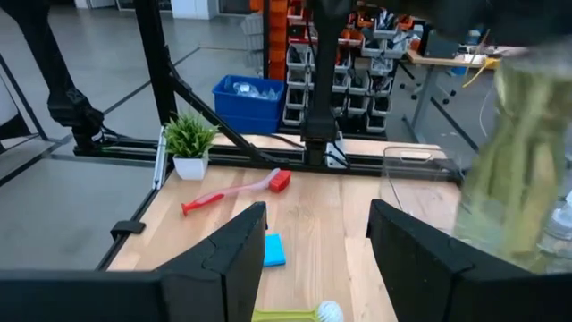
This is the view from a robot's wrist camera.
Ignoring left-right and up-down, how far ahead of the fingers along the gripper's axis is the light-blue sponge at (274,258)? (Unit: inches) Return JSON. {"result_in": 12.6}
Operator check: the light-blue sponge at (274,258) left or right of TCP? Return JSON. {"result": "left"}
